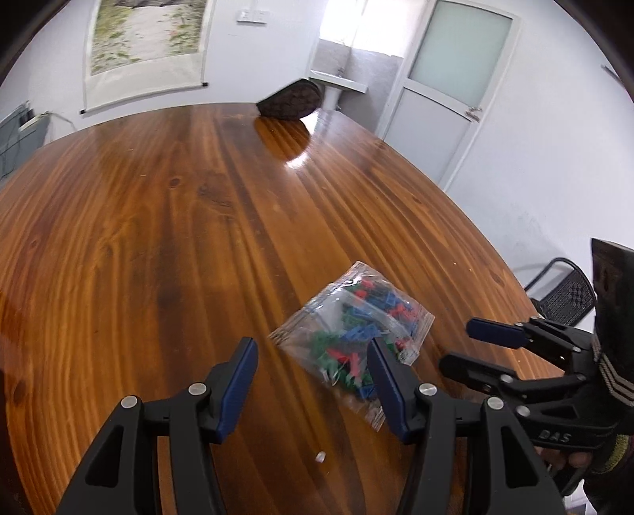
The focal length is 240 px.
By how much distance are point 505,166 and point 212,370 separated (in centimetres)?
166.9

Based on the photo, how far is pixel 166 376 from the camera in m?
0.123

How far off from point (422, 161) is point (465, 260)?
1.633 meters

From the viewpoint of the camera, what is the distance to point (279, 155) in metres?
0.327

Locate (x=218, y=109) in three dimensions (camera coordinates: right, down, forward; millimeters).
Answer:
(-220, -395, 444)

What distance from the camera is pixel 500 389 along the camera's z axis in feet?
0.314

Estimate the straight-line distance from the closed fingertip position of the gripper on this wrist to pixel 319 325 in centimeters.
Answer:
3.6

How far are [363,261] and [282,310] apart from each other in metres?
0.095

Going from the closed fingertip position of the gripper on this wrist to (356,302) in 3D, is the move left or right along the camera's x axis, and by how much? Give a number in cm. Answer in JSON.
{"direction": "right", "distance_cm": 3.4}

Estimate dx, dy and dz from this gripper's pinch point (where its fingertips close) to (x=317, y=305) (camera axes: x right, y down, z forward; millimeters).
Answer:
(4, -15, 47)

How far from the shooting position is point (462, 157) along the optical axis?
4.084ft

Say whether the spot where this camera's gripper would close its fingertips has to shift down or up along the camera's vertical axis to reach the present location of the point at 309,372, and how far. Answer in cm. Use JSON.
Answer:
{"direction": "down", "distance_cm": 2.7}

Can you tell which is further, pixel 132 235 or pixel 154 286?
pixel 132 235

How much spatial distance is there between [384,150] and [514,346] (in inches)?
18.59

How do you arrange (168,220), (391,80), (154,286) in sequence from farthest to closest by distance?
(391,80) → (168,220) → (154,286)

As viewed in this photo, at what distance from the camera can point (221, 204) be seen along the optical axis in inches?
9.04

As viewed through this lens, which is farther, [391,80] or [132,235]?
[391,80]

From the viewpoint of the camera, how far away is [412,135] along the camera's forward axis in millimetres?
1524

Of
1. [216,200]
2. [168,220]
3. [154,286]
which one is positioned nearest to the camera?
[154,286]

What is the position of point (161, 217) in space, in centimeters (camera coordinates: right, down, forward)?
(-14.7, -5.9, 20.1)

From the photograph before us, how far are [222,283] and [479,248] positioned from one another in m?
0.362

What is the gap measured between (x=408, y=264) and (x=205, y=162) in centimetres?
28.3

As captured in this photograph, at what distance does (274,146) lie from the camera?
34.7 centimetres

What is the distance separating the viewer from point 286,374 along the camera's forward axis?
0.145 m

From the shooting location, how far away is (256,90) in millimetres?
1138

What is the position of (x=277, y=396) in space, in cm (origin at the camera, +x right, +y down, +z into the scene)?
(-2.1, 7.2, 13.5)

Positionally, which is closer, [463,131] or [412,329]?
[412,329]
